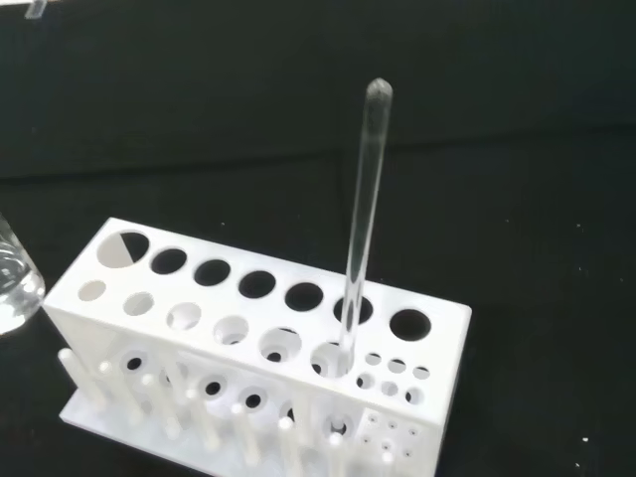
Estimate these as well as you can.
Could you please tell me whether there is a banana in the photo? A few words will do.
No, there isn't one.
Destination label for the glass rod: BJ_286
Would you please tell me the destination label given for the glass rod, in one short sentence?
The destination label for the glass rod is BJ_286.
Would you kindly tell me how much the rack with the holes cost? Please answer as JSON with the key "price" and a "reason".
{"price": null, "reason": "The price can't be told from the photo."}
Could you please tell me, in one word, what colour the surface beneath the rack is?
Black
The rack at (248, 349) vs the rod at (363, 220): how much deeper into the scene is the first (cm)? Format: JSON
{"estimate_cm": 8.3}
Tell me whether the spot at pixel (55, 76) is closer to the camera than the spot at pixel (214, 445). Format: JSON
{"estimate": false}
